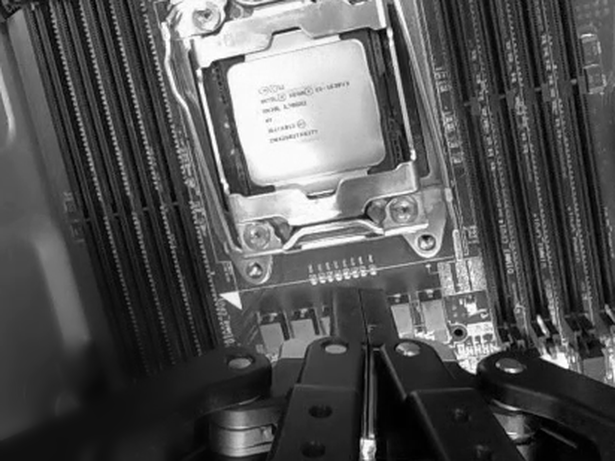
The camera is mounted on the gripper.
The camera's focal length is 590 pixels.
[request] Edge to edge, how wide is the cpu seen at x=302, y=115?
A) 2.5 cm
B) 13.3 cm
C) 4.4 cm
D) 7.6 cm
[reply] C
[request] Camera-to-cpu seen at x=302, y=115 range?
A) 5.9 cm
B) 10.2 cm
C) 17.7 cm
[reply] C
